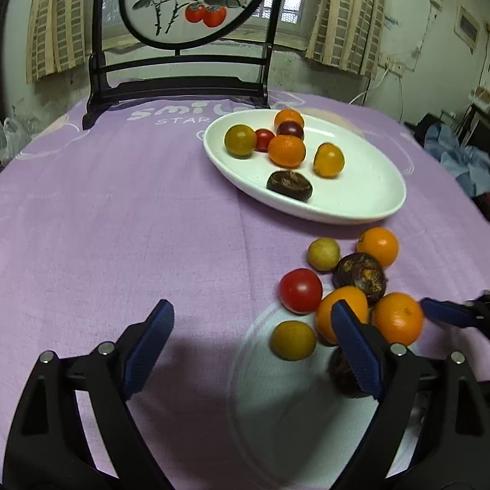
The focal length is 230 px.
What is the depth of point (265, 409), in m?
0.110
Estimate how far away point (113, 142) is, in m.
0.267
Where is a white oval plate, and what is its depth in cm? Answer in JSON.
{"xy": [364, 196], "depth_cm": 25.1}
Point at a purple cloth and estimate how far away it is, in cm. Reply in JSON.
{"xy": [100, 225], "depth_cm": 17.5}
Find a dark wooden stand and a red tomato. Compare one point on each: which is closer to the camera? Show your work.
Dark wooden stand: at (175, 90), depth ≈ 36.7 cm
Red tomato: at (300, 290), depth ≈ 14.3 cm
Comparison: 14.3 < 36.7
Closer to the camera: red tomato
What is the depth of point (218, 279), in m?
0.163
